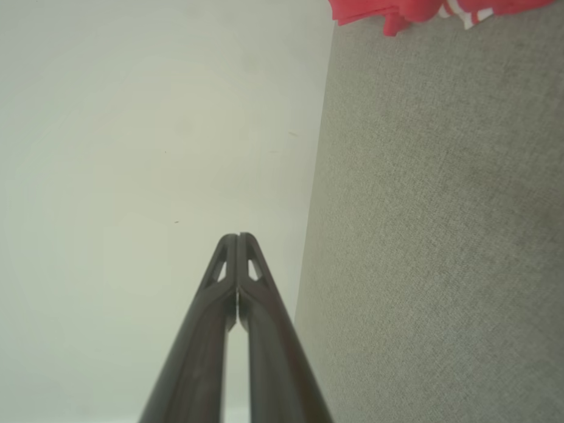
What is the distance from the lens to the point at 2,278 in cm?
50.0

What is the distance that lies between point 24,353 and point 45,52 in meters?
0.61

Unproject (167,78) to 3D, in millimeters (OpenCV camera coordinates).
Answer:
(-180, -208, 465)

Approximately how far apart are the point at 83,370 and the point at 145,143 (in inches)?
22.22

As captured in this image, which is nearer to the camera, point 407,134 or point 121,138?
point 407,134

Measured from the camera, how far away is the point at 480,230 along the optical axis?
0.478 feet

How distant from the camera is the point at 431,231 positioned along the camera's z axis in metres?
0.17

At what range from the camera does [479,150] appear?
14.7cm

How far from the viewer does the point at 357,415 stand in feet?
0.89

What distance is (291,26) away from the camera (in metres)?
0.47

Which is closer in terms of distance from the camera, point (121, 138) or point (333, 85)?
point (333, 85)

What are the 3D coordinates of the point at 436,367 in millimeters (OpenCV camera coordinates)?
(87, 88, 171)

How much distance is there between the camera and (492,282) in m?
0.14

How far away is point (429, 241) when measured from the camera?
177 millimetres

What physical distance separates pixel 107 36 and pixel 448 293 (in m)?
0.52

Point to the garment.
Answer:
[407, 5]

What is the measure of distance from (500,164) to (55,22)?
0.54m

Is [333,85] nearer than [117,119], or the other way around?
[333,85]
